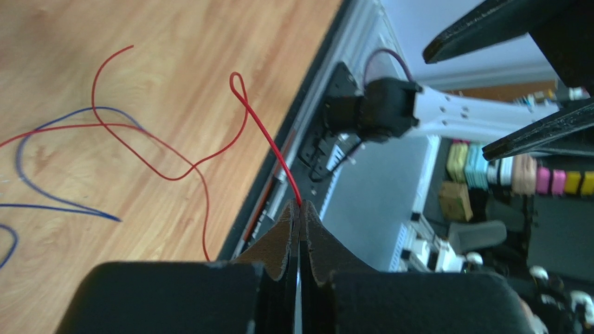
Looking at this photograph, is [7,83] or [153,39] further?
[153,39]

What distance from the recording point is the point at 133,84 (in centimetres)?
28.5

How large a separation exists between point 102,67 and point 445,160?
397.4 centimetres

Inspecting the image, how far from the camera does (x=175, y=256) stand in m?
0.328

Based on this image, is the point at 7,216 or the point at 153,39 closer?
the point at 7,216

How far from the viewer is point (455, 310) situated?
0.097ft

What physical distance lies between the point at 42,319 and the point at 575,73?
1.303 ft

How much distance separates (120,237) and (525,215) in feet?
16.371

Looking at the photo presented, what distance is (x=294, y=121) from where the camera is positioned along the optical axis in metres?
0.458

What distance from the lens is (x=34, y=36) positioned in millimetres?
229

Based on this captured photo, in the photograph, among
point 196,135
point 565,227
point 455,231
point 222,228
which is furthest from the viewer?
point 565,227

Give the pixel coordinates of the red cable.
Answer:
(245,104)

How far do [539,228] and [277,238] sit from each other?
4969 mm

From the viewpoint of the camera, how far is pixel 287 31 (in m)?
0.434

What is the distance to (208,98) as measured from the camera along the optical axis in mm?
345

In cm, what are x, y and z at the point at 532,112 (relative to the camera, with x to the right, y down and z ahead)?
(30.5, -7.6, 39.2)

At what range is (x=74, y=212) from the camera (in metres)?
0.255

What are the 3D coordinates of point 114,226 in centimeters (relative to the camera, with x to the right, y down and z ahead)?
(-17.5, 5.3, 28.0)
